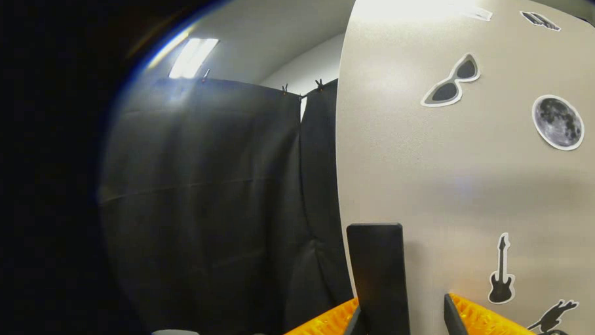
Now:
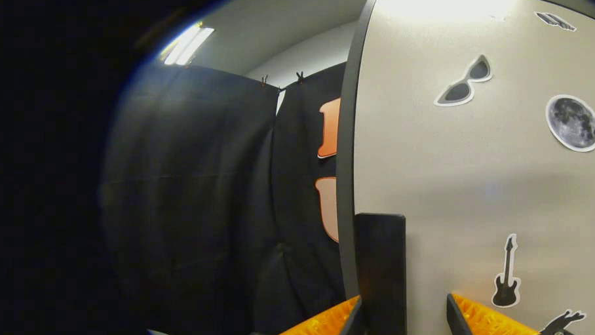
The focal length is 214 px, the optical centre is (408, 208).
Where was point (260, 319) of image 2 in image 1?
[291, 313]
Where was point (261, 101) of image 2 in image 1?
[285, 109]
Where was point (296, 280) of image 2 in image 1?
[328, 276]
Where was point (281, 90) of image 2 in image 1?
[302, 97]
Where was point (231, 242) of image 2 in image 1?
[265, 241]
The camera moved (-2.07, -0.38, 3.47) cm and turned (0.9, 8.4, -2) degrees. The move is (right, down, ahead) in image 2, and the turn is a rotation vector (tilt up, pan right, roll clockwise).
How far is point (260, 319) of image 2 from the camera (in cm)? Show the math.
In image 1: (291, 313)
Lens distortion: too large to triangulate
Depth by eye ≈ 72.5 cm
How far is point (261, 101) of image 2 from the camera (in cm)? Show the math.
In image 1: (285, 109)
Lens distortion: too large to triangulate
Depth by eye ≈ 78.3 cm
